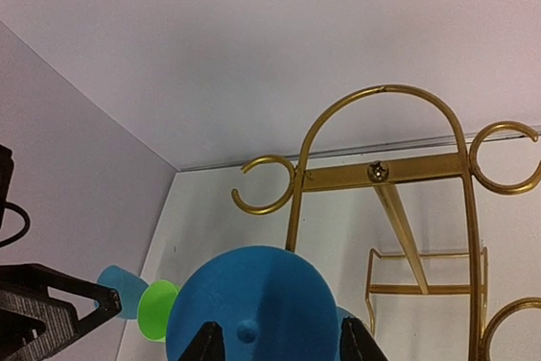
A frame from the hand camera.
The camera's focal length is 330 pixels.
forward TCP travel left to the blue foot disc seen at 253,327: 2.0 cm
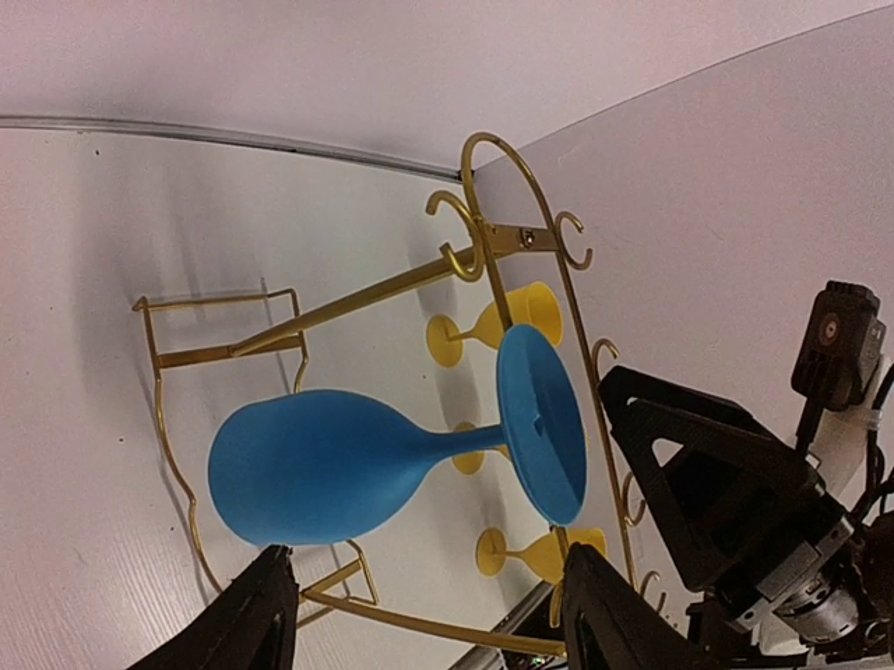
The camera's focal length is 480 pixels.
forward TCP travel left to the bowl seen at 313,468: 8.5 cm
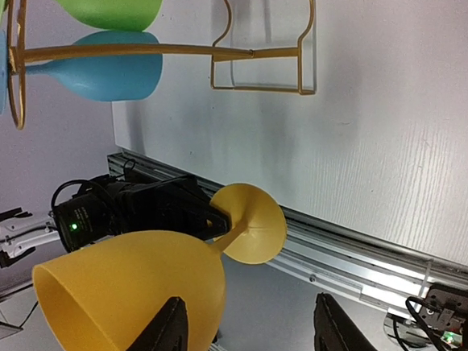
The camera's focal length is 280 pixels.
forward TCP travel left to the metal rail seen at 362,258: 20.5 cm
